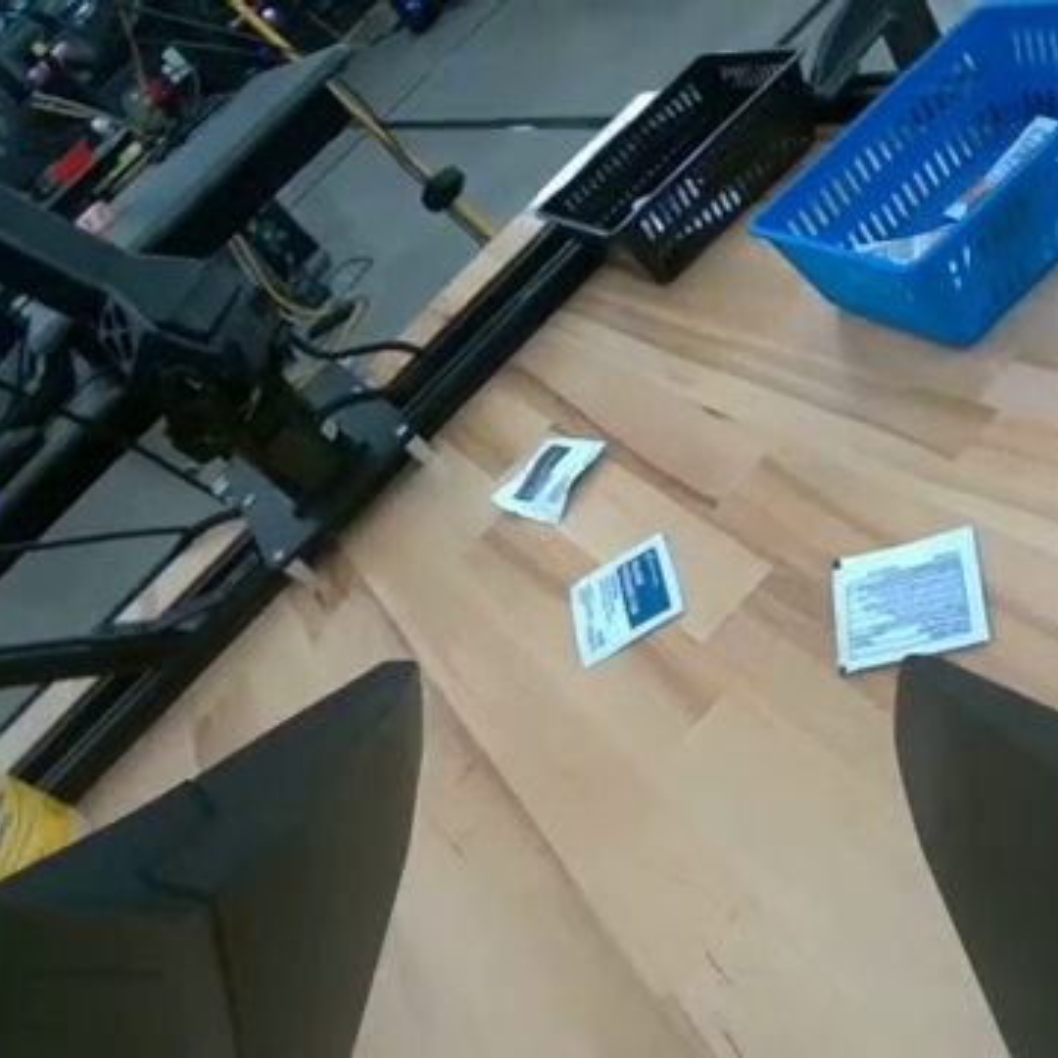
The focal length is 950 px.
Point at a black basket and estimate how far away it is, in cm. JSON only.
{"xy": [718, 133], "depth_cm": 52.6}
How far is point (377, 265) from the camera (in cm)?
362.1
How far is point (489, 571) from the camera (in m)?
0.484
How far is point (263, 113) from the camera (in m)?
1.018
